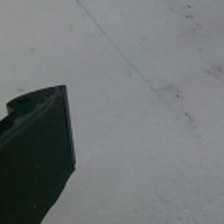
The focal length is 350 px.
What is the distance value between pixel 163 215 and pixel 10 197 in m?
0.10

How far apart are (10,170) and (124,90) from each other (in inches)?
5.32

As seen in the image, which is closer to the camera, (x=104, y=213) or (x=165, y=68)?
(x=104, y=213)

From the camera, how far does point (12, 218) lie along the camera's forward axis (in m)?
0.07

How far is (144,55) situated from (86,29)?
0.145ft

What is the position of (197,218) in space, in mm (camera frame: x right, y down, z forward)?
(38, 48, 157)

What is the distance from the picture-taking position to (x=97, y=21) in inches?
9.57

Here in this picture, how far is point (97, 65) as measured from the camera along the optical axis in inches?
8.59

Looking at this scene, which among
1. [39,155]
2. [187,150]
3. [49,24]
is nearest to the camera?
[39,155]

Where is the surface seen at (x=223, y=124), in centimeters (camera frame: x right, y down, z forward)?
(6.1, 0.8, 18.6)

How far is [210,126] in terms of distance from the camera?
18.6cm

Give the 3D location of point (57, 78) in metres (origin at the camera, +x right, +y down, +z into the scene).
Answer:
(-0.030, -0.020, 0.213)

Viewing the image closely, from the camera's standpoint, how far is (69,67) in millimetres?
218

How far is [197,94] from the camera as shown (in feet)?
0.66

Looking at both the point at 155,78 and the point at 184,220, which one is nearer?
the point at 184,220

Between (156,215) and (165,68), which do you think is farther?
(165,68)

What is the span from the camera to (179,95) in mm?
200

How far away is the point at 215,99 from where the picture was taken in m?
0.20

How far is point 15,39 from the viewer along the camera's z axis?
0.770ft

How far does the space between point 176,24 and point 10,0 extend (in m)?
0.12

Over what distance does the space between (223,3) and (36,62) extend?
0.462 ft

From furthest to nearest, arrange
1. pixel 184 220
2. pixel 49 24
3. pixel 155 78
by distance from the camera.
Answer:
pixel 49 24
pixel 155 78
pixel 184 220

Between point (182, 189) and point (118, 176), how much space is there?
31 mm
